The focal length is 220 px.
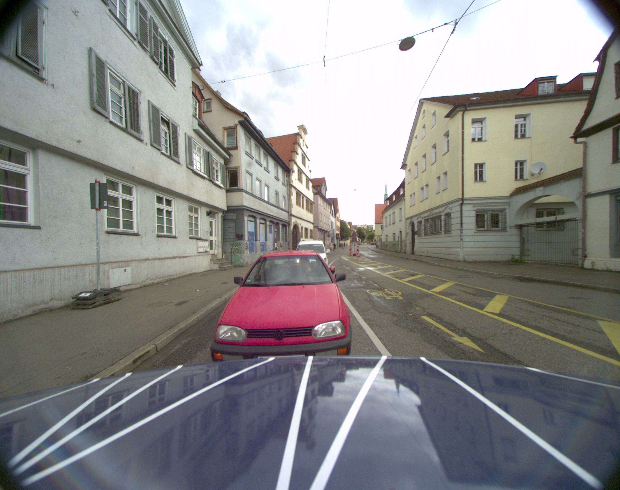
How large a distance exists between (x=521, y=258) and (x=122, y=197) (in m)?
21.3

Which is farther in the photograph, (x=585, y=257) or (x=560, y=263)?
(x=560, y=263)

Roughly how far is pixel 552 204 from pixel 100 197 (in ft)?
77.2

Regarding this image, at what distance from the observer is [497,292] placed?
7123 millimetres

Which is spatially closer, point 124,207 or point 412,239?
point 124,207

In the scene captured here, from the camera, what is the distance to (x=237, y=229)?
14.2 m

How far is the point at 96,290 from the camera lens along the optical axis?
567 centimetres

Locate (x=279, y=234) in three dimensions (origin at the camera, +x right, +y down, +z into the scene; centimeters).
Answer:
(-310, -125, 2106)

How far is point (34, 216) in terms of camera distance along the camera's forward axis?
4574 mm

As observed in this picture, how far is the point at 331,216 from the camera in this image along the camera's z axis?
51.2m

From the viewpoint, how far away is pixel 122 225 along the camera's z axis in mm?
6737

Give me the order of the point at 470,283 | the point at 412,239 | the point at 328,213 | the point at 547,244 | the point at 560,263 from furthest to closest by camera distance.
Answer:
1. the point at 328,213
2. the point at 412,239
3. the point at 547,244
4. the point at 560,263
5. the point at 470,283

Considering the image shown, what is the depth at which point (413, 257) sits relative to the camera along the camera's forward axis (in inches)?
845

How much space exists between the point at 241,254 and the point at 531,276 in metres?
15.2

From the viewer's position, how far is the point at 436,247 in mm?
19246

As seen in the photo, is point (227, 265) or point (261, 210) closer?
point (227, 265)

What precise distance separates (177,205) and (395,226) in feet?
97.5

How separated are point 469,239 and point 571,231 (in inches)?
249

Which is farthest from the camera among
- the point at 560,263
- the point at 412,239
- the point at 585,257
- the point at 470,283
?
the point at 412,239

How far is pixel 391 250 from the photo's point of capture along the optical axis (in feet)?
116

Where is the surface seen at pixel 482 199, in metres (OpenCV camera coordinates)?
(11.98, -3.33, 15.24)

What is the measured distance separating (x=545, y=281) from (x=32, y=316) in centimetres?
1558

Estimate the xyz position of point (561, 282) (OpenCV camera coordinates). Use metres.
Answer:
(9.57, 1.34, 8.33)
